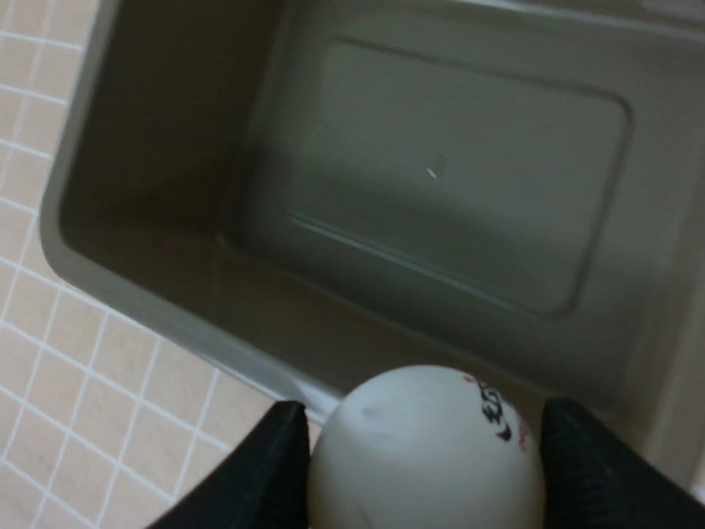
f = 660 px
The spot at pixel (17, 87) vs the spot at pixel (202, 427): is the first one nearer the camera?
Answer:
no
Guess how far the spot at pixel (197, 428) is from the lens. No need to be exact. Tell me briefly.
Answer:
Depth: 399 millimeters.
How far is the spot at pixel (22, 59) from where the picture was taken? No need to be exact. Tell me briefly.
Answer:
About 529 millimeters from the camera.
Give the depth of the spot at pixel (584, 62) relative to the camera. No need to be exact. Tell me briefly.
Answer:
303 millimeters or so.
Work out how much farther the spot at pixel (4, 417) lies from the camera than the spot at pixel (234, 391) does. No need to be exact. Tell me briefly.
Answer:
by 90 millimeters
